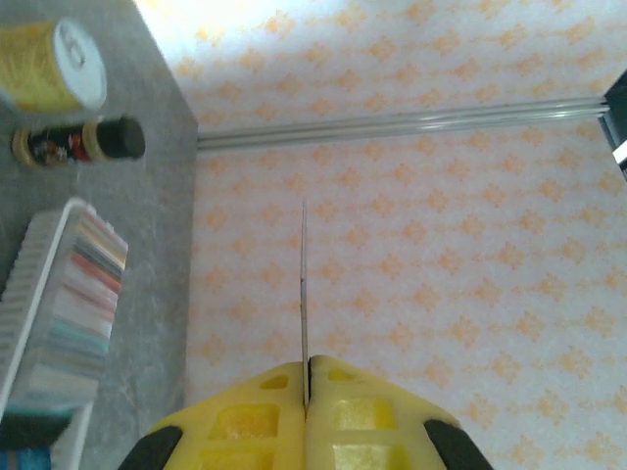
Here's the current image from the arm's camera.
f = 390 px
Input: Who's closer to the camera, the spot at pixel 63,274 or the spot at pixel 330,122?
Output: It's the spot at pixel 63,274.
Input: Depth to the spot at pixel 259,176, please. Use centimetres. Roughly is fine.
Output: That's 90 centimetres.
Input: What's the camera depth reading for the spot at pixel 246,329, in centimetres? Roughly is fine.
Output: Approximately 77 centimetres.
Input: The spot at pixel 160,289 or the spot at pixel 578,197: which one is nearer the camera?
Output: The nearer one is the spot at pixel 160,289.
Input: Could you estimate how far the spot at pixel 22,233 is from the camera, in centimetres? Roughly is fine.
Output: 34 centimetres or so.
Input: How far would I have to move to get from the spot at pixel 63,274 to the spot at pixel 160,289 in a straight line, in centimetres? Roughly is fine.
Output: Approximately 31 centimetres.
